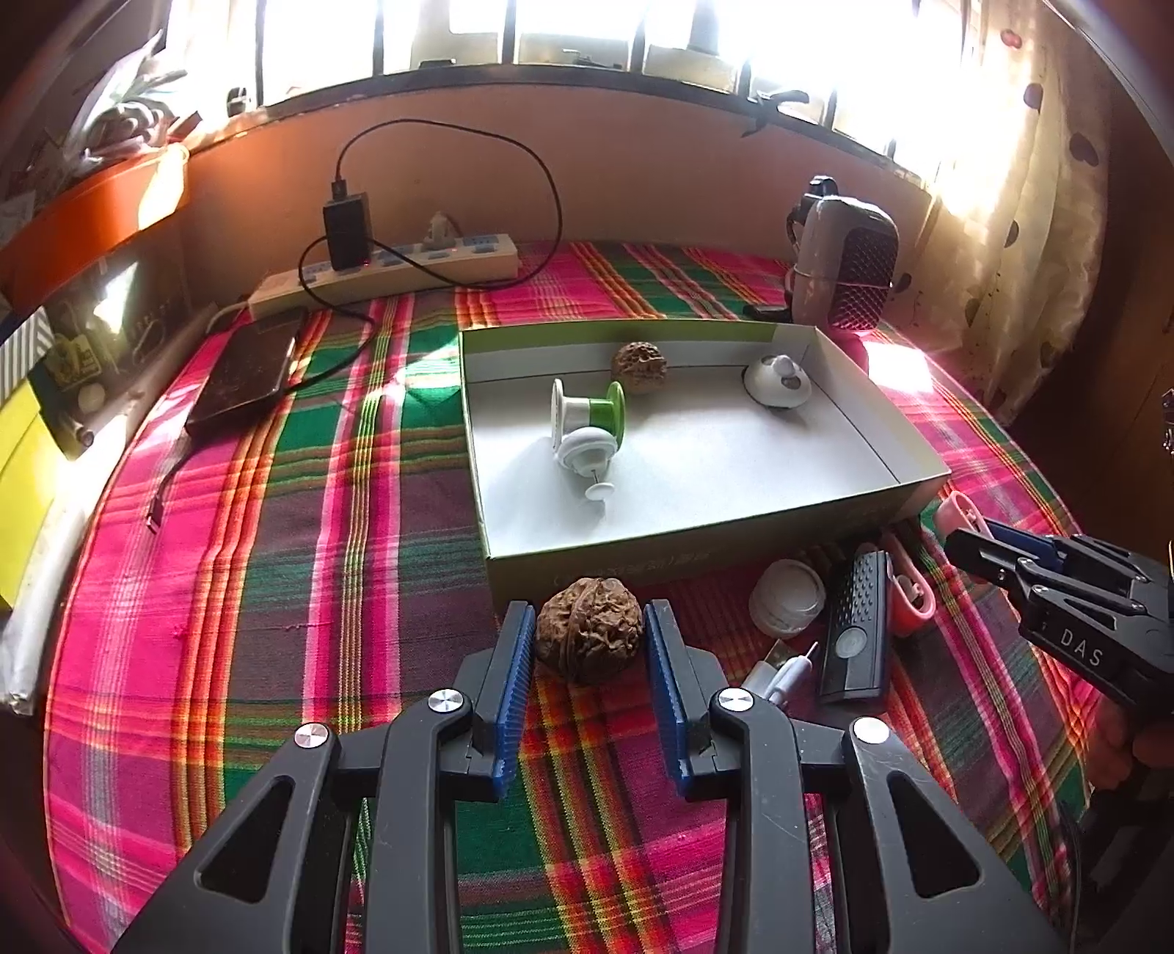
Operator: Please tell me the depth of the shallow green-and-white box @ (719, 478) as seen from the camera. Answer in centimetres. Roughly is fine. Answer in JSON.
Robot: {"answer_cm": 21}
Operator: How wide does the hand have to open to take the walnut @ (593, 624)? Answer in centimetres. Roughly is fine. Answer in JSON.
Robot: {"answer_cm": 3}
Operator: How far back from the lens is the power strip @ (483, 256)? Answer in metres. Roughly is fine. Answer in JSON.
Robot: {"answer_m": 0.34}
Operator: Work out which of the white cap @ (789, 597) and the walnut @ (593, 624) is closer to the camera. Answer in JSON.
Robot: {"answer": "walnut"}
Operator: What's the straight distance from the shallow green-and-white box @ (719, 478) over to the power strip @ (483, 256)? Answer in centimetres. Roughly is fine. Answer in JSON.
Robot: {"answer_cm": 28}
